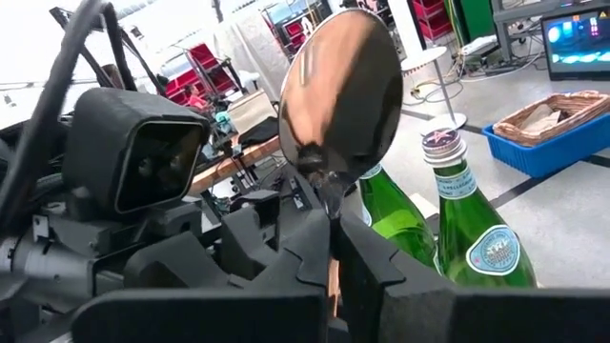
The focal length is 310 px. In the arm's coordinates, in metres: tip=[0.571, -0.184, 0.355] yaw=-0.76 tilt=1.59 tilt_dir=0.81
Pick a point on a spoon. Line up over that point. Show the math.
Spoon: at (339, 95)
Where the gripper would land: (333, 223)
Gap right in the image ≈ 0.021 m
Gap up in the image ≈ 0.009 m
Image right, in the arm's axes = (cos(yaw), sin(yaw)) = (cos(-0.76), sin(-0.76)) = (0.725, -0.689)
Image up, in the arm's axes = (-sin(yaw), cos(yaw)) = (0.689, 0.725)
Move = gap right × image right + gap up × image up = 0.021 × (0.725, -0.689) + 0.009 × (0.689, 0.725) = (0.021, -0.008) m
Target = tip + move = (0.571, -0.184) + (0.021, -0.008) = (0.592, -0.192) m
Distance to move = √(0.021² + (-0.008)²) = 0.022 m
Lined up to begin with (within 0.02 m)? 0.022 ≥ 0.02, so no
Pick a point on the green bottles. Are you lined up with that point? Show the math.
Green bottles: at (473, 233)
Where the gripper would land: (333, 223)
Gap right in the image ≈ 0.081 m
Gap up in the image ≈ 0.128 m (measured in the arm's xy plane; from this camera angle, the point appears below the landing spot)
Image right, in the arm's axes = (cos(yaw), sin(yaw)) = (cos(-0.76), sin(-0.76)) = (0.725, -0.689)
Image up, in the arm's axes = (-sin(yaw), cos(yaw)) = (0.689, 0.725)
Move = gap right × image right + gap up × image up = 0.081 × (0.725, -0.689) + 0.128 × (0.689, 0.725) = (0.147, 0.037) m
Target = tip + move = (0.571, -0.184) + (0.147, 0.037) = (0.718, -0.147) m
Distance to move = √(0.147² + 0.037²) = 0.152 m
Lined up (within 0.02 m)? 0.152 ≥ 0.02, so no
